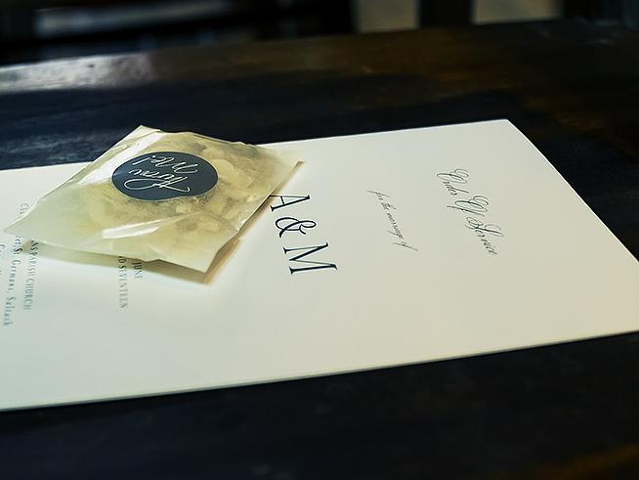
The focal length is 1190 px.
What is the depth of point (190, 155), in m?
0.443
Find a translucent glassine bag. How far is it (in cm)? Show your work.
Location: (158, 198)
Endpoints: (6, 229), (292, 168)
Size in pixels = sqrt((292 - 6)**2 + (229 - 168)**2) = 292 px
Actual size ~ 10.3 cm
Depth = focal length * actual size / size in pixels = 1190 * 10.3 / 292 = 42.0 cm
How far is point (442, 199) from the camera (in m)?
0.425
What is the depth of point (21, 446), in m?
0.341
